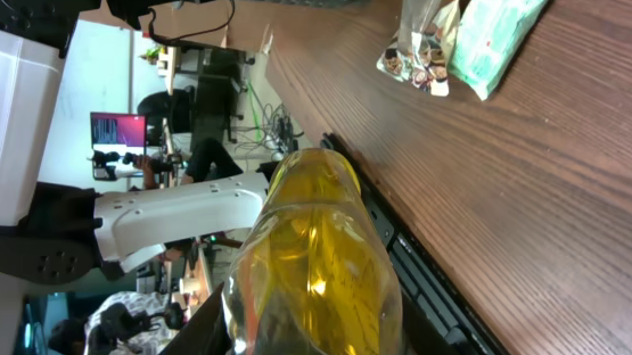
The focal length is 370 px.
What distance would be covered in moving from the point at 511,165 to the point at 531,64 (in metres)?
0.097

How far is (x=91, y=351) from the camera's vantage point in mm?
1112

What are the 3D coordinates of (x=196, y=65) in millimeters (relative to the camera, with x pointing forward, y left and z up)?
(3492, 1137, 1071)

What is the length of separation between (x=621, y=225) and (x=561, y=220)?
44 mm

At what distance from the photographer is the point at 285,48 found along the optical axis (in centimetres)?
86.9

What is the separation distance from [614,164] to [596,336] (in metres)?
0.138

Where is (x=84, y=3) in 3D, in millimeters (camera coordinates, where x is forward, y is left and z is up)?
(272, 172, 130)

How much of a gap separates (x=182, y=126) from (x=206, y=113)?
30.0 centimetres

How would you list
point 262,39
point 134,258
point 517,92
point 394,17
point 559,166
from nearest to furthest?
point 559,166 → point 517,92 → point 134,258 → point 394,17 → point 262,39

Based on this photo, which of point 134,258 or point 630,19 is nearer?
point 630,19

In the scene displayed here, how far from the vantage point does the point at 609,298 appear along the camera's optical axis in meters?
0.284

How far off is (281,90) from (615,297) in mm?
751

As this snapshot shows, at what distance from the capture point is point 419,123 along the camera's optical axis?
47.1 cm

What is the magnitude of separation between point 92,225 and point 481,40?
17.49 inches

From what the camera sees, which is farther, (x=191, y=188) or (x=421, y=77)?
(x=191, y=188)

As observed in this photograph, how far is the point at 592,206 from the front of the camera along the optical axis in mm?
294

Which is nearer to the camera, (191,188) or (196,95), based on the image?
(191,188)

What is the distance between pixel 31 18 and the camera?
0.876 feet

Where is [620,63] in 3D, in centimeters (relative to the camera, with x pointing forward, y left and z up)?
(27.6, -23.5, 8.9)

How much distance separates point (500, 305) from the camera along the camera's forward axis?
0.368m

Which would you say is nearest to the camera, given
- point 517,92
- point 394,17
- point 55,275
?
point 517,92

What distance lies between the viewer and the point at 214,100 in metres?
3.505

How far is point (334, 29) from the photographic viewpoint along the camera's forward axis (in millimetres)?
666
